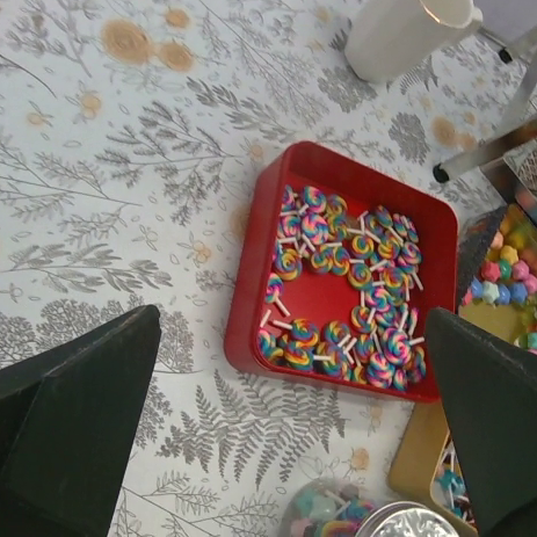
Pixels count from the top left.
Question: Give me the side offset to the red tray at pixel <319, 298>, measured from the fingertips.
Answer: Right by 2.1 centimeters

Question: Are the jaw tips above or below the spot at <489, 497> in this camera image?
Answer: Above

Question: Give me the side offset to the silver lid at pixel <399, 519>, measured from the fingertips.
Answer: Right by 6.6 centimeters

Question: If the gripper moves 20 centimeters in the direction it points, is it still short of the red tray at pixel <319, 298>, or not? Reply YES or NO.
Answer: NO

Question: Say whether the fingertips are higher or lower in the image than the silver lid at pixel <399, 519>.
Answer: Higher

